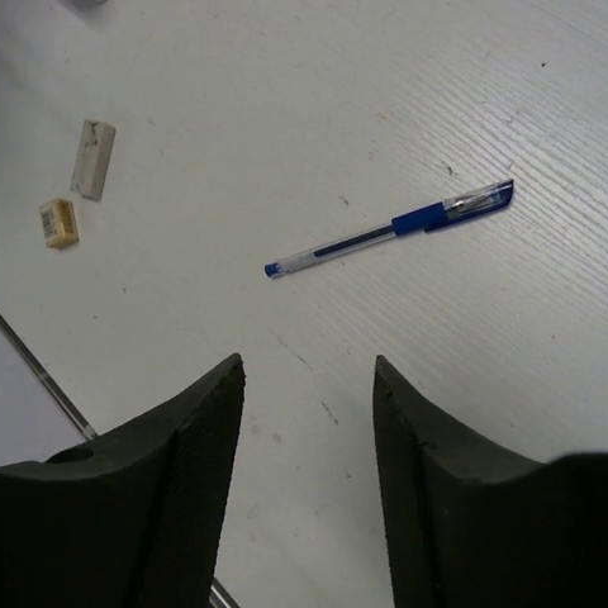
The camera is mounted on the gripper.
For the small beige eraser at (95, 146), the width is 2.3 centimetres.
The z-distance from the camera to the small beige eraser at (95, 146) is 35.4 centimetres.
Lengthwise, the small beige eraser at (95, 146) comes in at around 5.4 centimetres.
